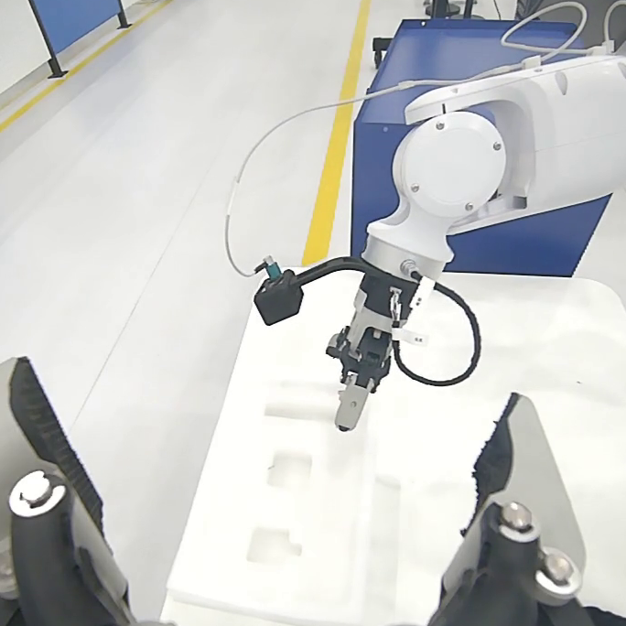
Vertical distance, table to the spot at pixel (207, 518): 0.04 metres.
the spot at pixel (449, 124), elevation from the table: 0.37 metres.
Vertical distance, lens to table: 0.50 metres.
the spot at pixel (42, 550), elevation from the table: 0.43 metres.
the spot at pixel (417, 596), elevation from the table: 0.00 metres.
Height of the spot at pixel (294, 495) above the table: 0.03 metres.
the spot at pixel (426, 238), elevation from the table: 0.29 metres.
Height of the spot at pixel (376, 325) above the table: 0.22 metres.
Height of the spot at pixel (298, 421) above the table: 0.03 metres.
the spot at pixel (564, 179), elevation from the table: 0.33 metres.
